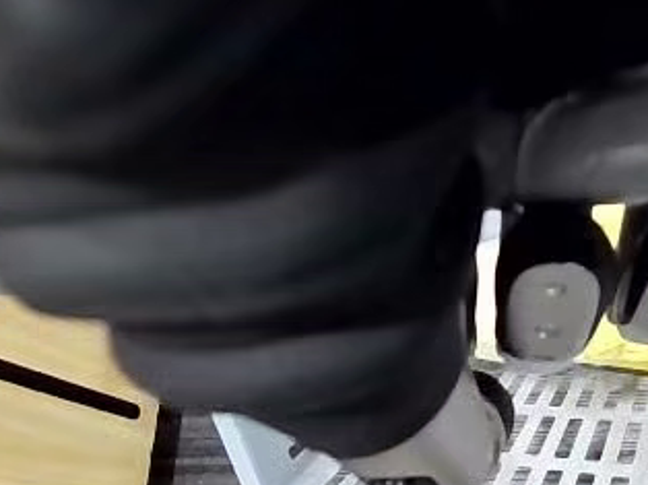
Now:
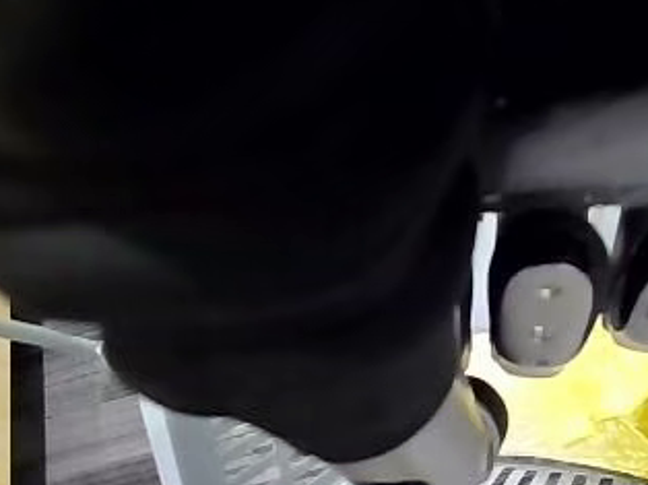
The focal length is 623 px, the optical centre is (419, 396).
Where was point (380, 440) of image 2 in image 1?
on the gripper
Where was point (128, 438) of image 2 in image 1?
hidden
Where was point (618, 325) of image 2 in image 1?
on the gripper
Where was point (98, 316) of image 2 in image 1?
on the gripper
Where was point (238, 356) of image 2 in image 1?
on the gripper
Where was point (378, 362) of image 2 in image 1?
on the gripper
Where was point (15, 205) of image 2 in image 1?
on the gripper
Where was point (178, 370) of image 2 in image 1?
on the gripper
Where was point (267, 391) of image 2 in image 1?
on the gripper
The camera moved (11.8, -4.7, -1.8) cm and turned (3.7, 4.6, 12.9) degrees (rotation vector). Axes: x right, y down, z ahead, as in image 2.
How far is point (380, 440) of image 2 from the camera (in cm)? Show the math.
Same point in image 1: it moves with the camera, so can't triangulate
Depth ≈ 8.5 cm
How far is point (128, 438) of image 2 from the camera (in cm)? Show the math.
Same point in image 1: hidden, so can't triangulate
Depth ≈ 73.5 cm
